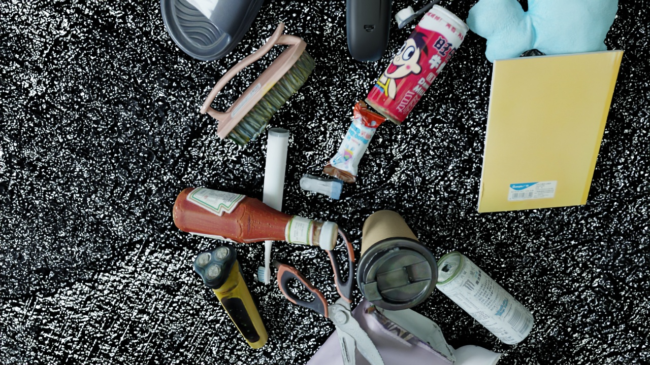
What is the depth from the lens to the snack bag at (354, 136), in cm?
58.9
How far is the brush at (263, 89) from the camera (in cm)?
54.8
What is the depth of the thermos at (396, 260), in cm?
57.4
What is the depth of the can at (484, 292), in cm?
64.2
